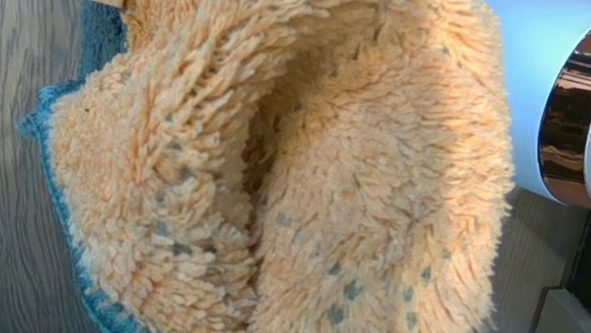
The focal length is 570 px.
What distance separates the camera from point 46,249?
43.2 centimetres

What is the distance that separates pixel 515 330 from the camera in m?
0.51

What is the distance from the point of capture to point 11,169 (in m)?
0.40

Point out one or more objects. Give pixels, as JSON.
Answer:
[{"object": "cloth", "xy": [288, 166]}]

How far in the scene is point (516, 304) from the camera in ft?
1.65

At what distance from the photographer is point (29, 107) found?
387 millimetres

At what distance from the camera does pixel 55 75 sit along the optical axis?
380 millimetres

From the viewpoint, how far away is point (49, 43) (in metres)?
0.37
